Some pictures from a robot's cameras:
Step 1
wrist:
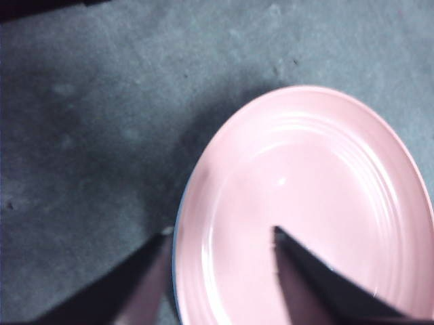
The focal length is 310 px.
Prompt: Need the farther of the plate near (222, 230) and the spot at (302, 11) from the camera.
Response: The spot at (302, 11) is deeper.

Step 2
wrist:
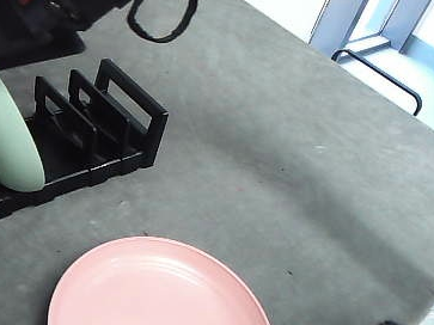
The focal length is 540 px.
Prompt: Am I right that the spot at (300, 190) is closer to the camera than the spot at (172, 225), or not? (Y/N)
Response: N

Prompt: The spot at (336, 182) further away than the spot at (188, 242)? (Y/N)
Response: Y

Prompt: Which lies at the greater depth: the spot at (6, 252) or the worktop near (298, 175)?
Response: The worktop near (298, 175) is further.

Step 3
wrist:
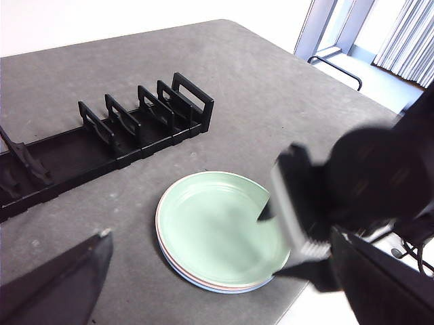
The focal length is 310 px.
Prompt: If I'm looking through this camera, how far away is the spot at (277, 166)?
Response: Around 11.0 inches.

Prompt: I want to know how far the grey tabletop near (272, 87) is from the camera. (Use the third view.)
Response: That's 34.1 inches.

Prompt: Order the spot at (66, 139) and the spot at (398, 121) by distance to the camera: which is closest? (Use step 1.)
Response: The spot at (66, 139) is nearer the lens.

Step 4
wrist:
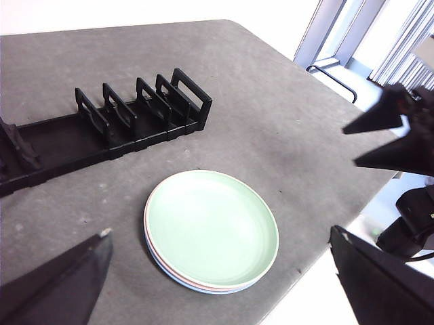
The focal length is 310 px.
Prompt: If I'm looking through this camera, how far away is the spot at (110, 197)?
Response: 18.9 inches or so.

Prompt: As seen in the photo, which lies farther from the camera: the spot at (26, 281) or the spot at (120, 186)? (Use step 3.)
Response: The spot at (120, 186), I'd say.

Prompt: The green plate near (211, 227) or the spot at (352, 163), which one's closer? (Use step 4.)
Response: The green plate near (211, 227) is in front.

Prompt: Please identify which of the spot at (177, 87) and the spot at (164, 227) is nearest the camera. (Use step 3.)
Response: The spot at (164, 227), it seems.

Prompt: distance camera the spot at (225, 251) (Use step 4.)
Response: I'd say 18.3 inches.

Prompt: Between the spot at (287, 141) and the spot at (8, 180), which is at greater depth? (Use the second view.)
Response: My answer is the spot at (287, 141).

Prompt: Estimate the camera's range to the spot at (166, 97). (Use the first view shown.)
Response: Around 7.9 inches.

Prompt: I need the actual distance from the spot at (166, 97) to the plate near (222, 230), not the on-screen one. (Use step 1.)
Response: About 3.6 inches, straight-line.

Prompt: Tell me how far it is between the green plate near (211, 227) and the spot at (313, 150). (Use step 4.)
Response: About 14.3 inches apart.

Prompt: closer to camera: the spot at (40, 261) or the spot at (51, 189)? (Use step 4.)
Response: That's the spot at (40, 261).

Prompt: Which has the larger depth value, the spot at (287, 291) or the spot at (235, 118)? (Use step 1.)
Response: The spot at (235, 118) is more distant.

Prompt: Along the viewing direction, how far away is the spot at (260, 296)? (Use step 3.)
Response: Roughly 16.8 inches from the viewpoint.

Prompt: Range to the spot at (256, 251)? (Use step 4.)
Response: Looks like 18.7 inches.

